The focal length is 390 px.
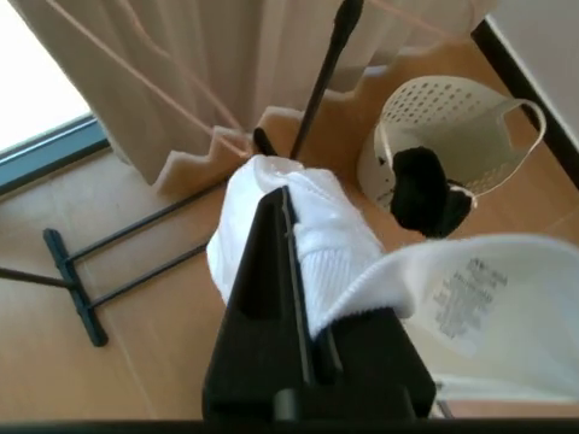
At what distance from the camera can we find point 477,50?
5.210 ft

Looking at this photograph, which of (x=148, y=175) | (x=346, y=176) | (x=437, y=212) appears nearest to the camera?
(x=437, y=212)

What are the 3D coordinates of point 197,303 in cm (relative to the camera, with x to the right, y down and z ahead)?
(-29.7, 27.7, 124.1)

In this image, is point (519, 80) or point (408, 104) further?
point (519, 80)

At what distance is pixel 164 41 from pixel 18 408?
113.0 cm

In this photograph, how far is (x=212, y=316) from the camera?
1.238 metres

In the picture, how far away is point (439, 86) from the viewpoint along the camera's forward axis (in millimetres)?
1211

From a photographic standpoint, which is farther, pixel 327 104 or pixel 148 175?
pixel 327 104

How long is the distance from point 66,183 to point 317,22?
37.19 inches

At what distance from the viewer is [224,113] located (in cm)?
122.1

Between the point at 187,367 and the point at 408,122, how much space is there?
108.8 centimetres

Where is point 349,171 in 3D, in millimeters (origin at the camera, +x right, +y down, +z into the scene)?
(208, -159, 1407)

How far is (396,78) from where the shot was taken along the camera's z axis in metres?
1.521

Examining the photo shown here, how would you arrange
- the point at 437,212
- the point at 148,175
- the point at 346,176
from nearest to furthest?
1. the point at 437,212
2. the point at 148,175
3. the point at 346,176

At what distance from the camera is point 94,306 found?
1177 mm

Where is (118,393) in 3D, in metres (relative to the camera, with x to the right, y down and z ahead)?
(-0.517, 0.536, 1.148)

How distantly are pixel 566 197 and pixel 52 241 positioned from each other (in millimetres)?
1792

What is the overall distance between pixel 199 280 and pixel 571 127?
4.535ft

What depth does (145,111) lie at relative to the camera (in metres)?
0.966

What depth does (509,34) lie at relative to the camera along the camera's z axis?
1.451 metres

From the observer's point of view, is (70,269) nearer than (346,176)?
Yes

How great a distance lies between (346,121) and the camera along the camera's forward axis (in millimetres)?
1454

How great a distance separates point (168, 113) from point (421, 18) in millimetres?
871
